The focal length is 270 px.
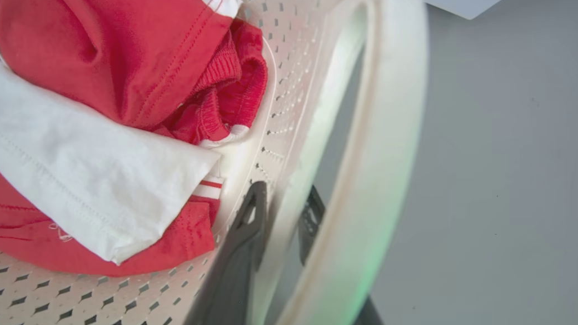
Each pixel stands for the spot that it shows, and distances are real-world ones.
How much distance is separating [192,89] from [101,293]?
14.3cm

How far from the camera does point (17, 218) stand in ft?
0.51

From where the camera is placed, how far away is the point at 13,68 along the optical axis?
15.1 centimetres

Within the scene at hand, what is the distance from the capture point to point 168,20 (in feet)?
0.57

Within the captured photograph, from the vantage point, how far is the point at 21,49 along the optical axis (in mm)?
149

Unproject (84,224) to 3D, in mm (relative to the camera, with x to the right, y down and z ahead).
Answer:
(-122, 37, 154)

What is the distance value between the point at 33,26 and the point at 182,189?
130 mm

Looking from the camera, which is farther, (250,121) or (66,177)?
(250,121)

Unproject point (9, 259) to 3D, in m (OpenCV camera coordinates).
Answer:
(-0.178, 0.061, 0.157)

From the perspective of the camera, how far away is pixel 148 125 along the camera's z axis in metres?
0.18

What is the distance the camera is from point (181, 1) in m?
0.17

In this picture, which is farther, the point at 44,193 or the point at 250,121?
the point at 250,121

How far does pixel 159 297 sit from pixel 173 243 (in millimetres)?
35

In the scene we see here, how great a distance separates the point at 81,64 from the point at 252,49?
4.35 inches

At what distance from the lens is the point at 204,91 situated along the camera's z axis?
0.20m

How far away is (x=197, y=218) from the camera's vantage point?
0.18 meters

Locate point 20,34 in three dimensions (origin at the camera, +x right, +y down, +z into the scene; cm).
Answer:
(-15.8, -7.6, 14.9)

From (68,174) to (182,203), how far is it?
6.7cm

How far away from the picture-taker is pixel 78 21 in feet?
0.53

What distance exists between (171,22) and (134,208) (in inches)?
4.73
